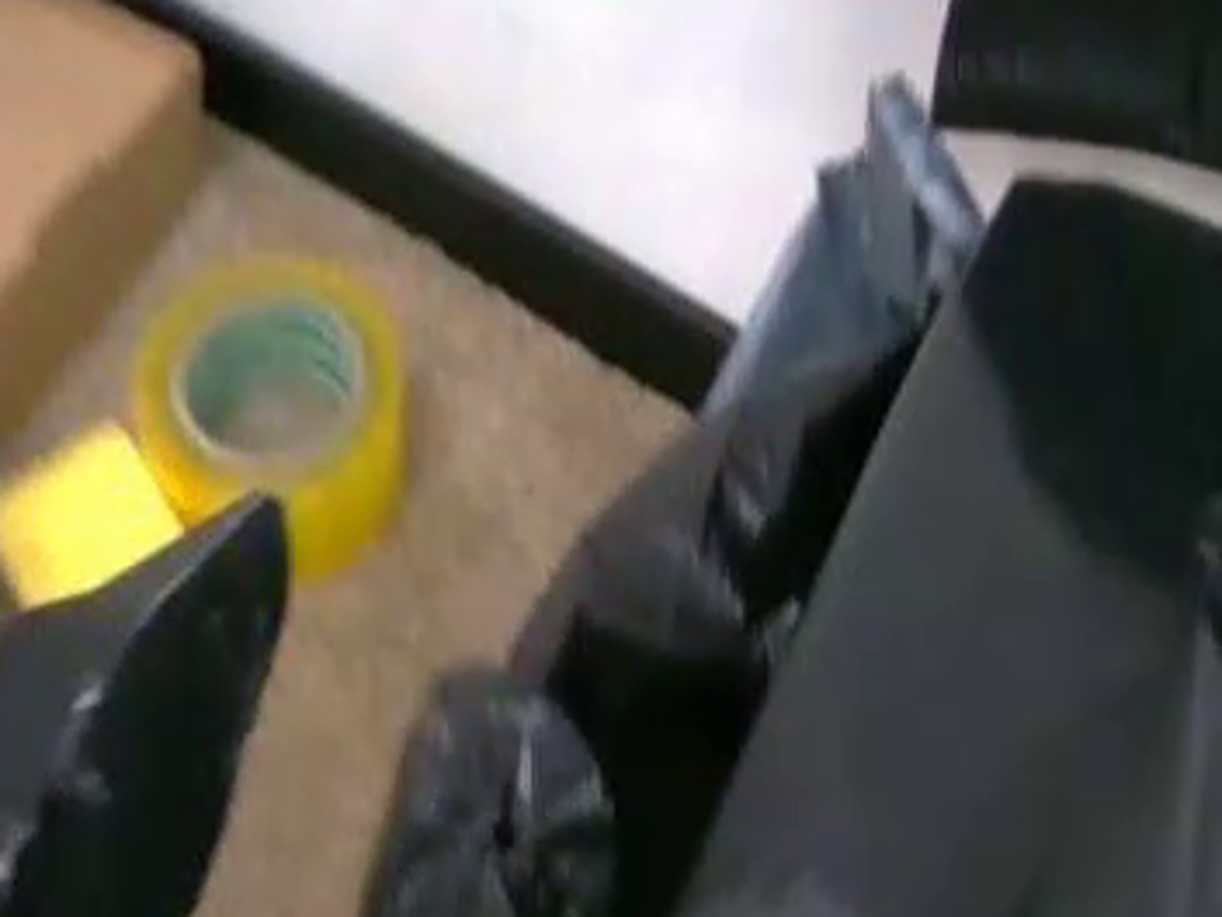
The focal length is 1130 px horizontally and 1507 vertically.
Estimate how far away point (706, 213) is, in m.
0.530
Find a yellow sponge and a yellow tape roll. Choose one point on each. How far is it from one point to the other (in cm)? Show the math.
Yellow sponge: pixel (78, 519), depth: about 48.5 cm
Yellow tape roll: pixel (269, 369), depth: about 56.0 cm
Difference in the image plane: about 8.2 cm
Depth difference = 56.0 - 48.5 = 7.5 cm
Total distance = sqrt(difference in the image plane^2 + depth difference^2) = sqrt(8.2^2 + 7.5^2) = 11.1 cm
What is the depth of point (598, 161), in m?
0.548
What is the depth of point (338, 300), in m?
0.547
